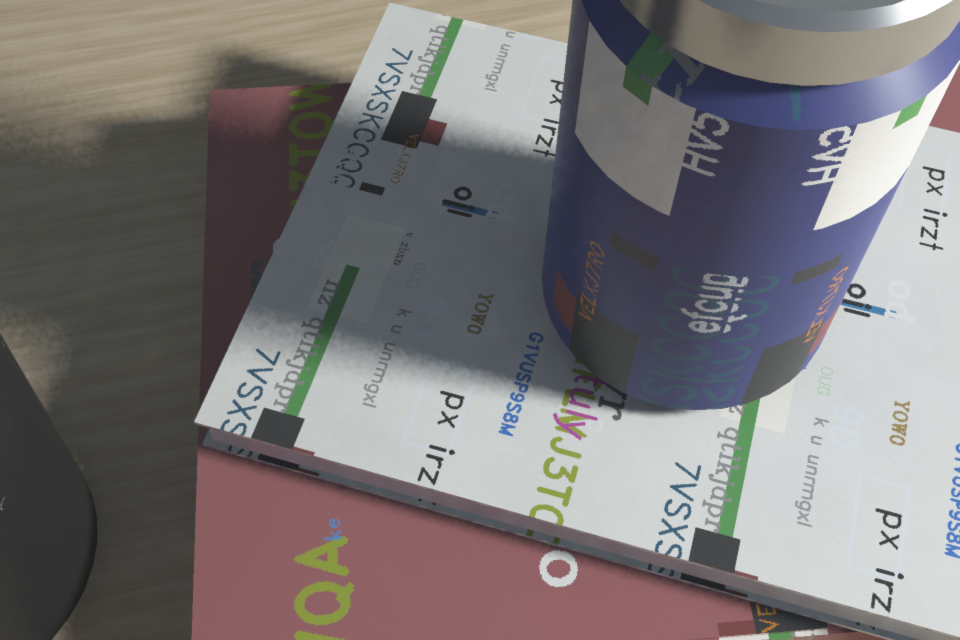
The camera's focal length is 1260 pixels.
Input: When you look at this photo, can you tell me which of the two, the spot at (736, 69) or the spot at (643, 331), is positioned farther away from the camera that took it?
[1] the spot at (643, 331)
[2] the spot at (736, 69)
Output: 1
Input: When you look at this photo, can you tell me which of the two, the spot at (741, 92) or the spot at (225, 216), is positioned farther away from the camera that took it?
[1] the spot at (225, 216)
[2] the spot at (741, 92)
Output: 1
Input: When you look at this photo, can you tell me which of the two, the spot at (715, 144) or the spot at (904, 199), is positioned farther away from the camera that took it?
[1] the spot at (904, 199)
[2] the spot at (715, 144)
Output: 1
